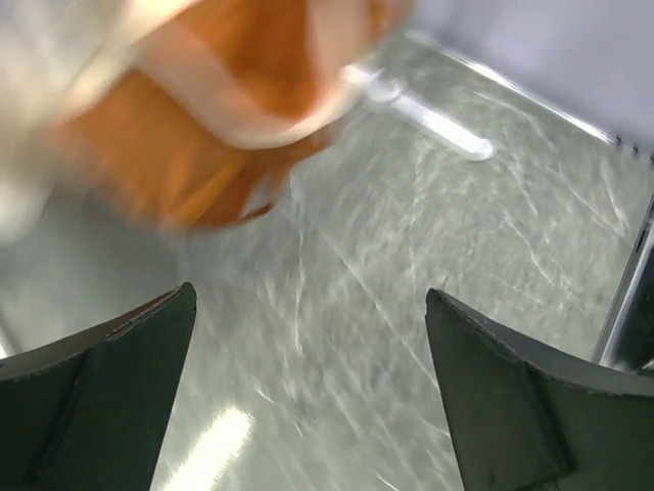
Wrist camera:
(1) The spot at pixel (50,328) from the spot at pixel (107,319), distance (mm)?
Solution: Roughly 63 mm
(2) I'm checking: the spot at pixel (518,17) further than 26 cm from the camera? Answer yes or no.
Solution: Yes
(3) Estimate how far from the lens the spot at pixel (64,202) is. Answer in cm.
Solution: Roughly 51.9 cm
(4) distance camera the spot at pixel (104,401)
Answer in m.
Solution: Roughly 0.089 m
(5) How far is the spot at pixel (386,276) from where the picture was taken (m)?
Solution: Roughly 0.514 m
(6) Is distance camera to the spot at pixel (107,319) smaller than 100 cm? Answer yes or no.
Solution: Yes
